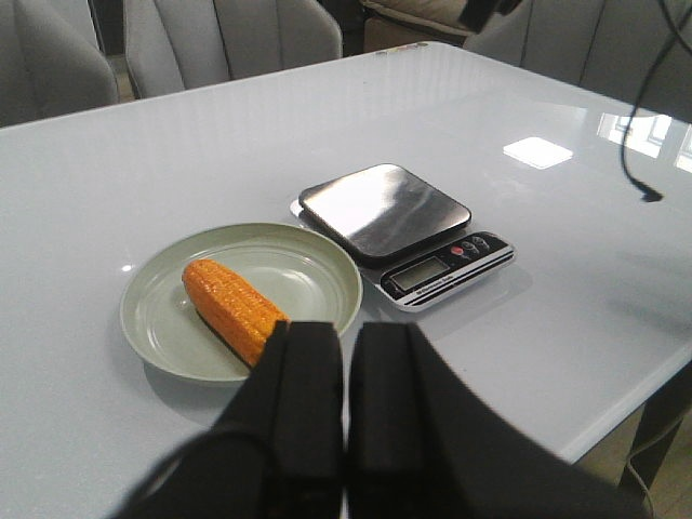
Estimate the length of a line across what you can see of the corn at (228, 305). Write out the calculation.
Physical size ≈ 4.4 cm
Edges: (211, 326), (248, 282)
Size in pixels = sqrt((248 - 211)^2 + (326 - 282)^2) = 57 px
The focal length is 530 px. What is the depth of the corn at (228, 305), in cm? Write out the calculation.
Depth = focal length * physical size / size in pixels = 530 * 4.4 / 57 = 40.9 cm
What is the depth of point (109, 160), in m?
0.697
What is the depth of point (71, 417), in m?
0.376
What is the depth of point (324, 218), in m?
0.514
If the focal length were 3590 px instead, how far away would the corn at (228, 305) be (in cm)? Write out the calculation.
Depth = focal length * physical size / size in pixels = 3590 * 4.4 / 57 = 277.1 cm
